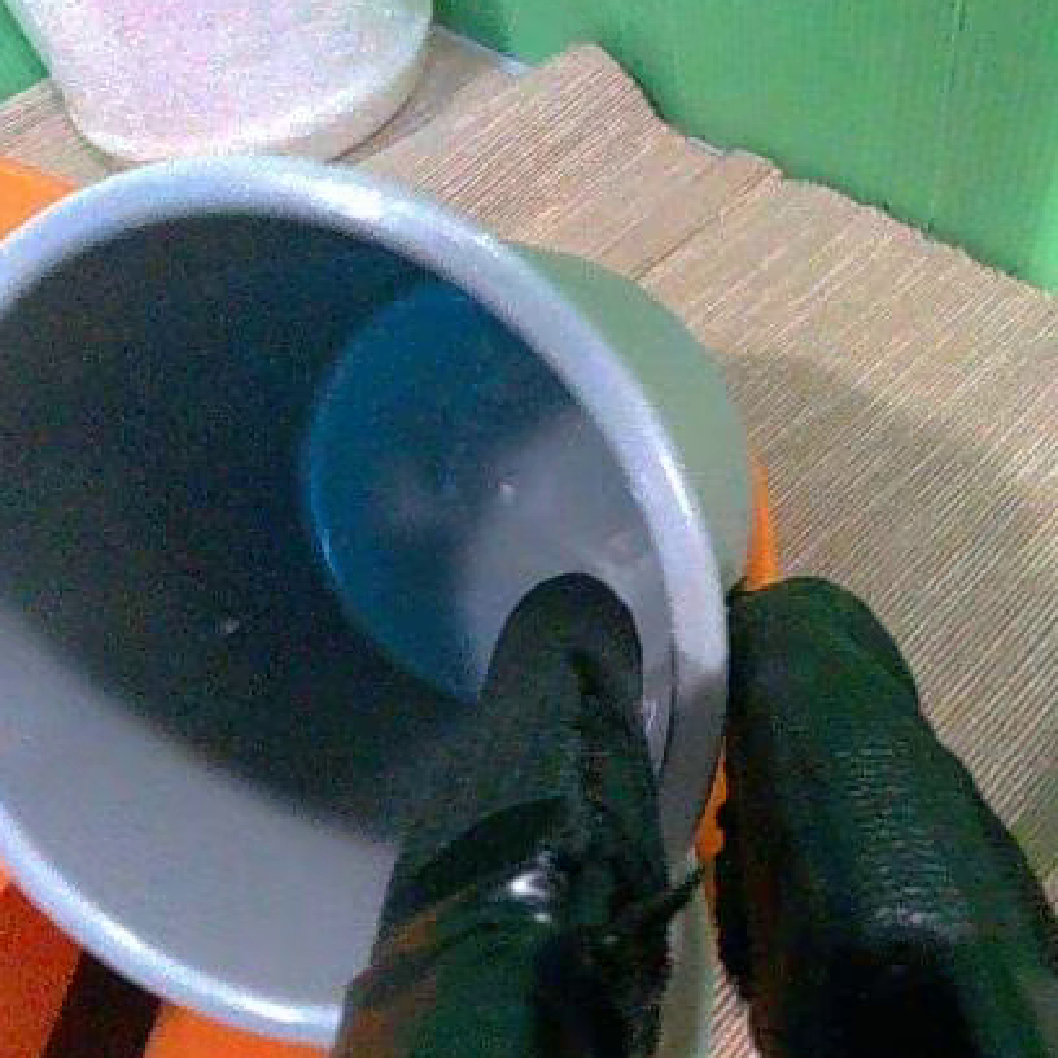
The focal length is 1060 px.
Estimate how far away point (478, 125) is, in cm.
28.6
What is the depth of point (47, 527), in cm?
10.7
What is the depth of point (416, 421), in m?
0.154
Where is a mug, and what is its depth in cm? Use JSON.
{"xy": [177, 704], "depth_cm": 12.3}
